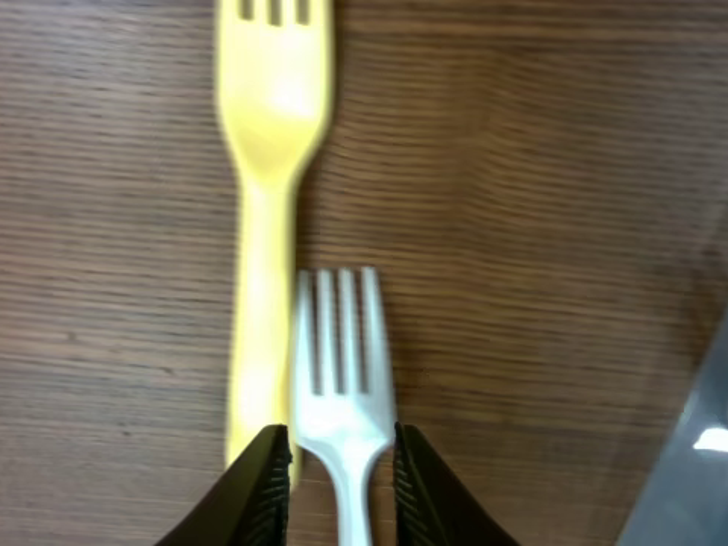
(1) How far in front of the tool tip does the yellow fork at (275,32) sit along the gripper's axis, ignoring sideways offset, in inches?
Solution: 2
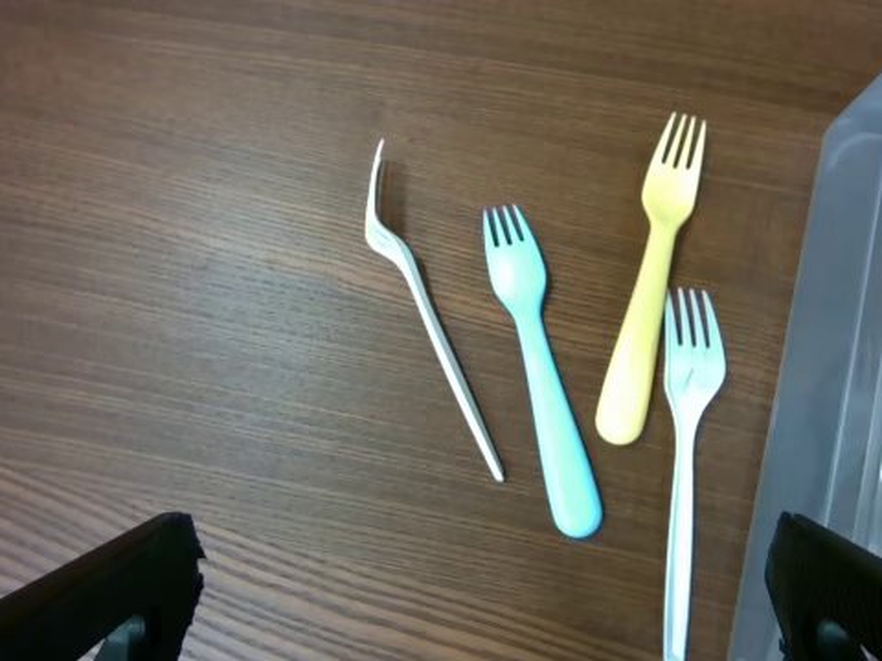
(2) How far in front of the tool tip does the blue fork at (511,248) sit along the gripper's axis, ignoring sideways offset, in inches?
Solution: 8
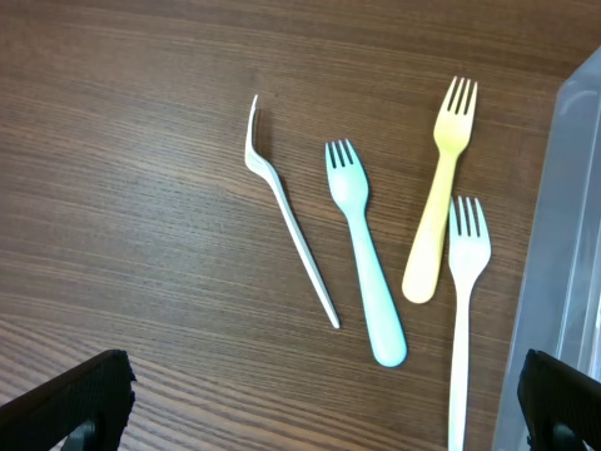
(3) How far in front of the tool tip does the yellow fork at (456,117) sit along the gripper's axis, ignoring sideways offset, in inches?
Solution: 9
